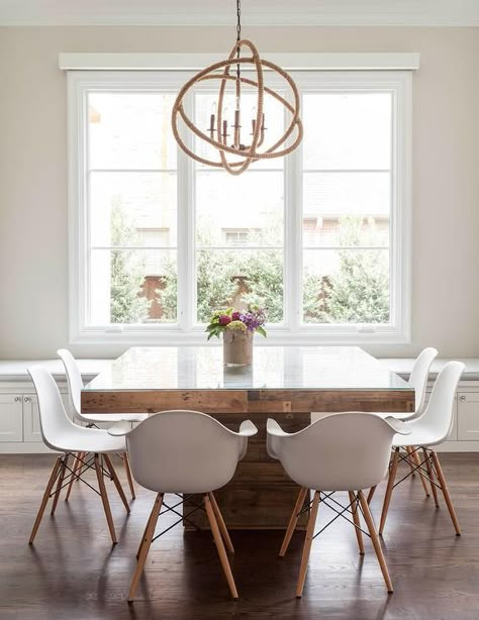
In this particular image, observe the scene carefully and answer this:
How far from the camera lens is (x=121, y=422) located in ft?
9.65

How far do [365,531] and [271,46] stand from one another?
3733mm

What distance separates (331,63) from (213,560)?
3825mm

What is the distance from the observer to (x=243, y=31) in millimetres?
5117

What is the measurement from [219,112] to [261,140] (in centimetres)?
38

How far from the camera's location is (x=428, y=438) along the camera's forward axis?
3309mm

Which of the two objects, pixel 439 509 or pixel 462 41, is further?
pixel 462 41

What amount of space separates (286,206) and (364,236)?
0.68 m

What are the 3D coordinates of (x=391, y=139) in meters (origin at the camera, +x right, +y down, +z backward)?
(1.22, -1.37, -5.27)

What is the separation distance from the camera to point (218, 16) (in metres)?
5.07

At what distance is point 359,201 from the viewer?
5.32 m

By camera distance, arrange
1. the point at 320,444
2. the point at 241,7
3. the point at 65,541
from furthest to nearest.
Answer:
the point at 241,7 > the point at 65,541 > the point at 320,444

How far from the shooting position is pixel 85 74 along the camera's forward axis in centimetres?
514

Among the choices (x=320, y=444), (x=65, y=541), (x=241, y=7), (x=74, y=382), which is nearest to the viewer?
(x=320, y=444)

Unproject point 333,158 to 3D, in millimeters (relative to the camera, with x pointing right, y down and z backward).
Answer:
(765, -1232, -5305)

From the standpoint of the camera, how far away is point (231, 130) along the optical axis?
5.24m

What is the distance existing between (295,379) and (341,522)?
950 mm

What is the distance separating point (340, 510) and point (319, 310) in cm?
207

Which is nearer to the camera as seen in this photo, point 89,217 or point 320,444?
point 320,444

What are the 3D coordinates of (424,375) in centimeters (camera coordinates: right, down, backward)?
(110, 39, -388)

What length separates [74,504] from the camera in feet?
12.2

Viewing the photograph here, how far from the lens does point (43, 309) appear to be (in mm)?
5270

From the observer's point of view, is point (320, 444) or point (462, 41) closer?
point (320, 444)
